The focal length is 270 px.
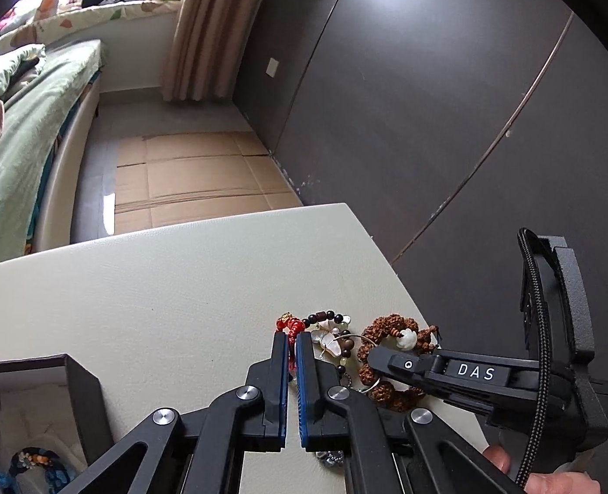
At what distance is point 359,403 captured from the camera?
0.070m

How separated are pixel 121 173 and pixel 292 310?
96.0cm

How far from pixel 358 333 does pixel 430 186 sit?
486 mm

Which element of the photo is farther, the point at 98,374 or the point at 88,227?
the point at 88,227

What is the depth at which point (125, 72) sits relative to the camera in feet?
3.249

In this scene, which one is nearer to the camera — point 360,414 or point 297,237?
point 360,414

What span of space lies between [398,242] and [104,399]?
2.261 feet

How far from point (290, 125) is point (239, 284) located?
0.955 m

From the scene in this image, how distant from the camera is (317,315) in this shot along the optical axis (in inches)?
7.93

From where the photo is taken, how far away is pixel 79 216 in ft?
2.093

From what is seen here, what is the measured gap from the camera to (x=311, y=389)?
0.077 m

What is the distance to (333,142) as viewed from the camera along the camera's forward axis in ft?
2.719

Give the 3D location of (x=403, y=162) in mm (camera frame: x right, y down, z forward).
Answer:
(253, -219, 629)

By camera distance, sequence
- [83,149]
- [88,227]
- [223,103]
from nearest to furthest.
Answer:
1. [88,227]
2. [83,149]
3. [223,103]

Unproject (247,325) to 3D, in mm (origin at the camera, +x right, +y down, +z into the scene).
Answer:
(-43, 59, 194)

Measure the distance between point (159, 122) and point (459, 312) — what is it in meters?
1.431

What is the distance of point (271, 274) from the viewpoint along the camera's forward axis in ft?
0.760

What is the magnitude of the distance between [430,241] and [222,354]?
568mm

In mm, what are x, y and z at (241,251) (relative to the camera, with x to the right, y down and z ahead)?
(-56, 4, 236)

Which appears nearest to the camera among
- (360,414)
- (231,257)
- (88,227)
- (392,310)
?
(360,414)

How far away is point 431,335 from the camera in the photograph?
0.793ft

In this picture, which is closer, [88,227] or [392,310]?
[392,310]

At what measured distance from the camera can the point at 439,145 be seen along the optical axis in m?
0.532
